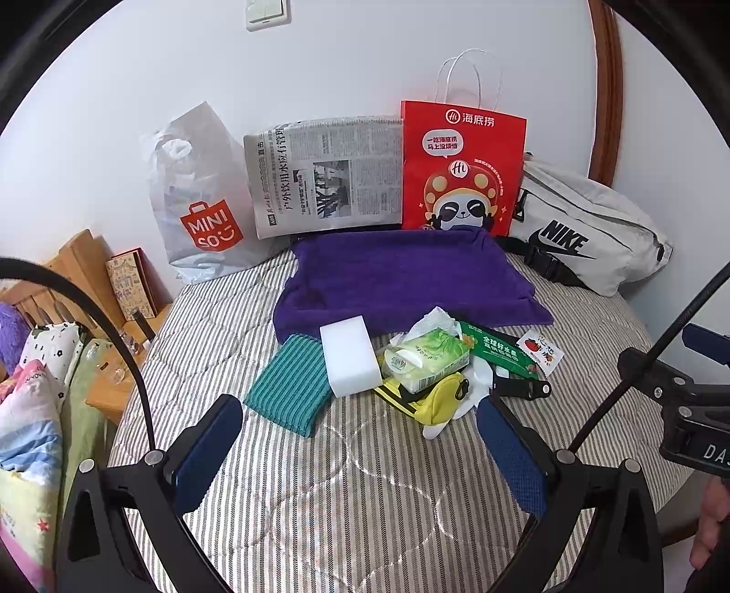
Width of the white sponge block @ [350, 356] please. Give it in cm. 4.9 cm, roughly.
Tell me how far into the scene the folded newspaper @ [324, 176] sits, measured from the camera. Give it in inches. It's roughly 17.2 in from the lens.
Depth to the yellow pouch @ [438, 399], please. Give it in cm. Depth: 24.2 cm.
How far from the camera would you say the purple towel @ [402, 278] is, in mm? The camera is 441 mm from the purple towel @ [402, 278].
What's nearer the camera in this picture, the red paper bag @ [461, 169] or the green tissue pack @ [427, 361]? The green tissue pack sits closer.
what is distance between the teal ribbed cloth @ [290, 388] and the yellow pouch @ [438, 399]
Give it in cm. It comes to 15.5 cm.
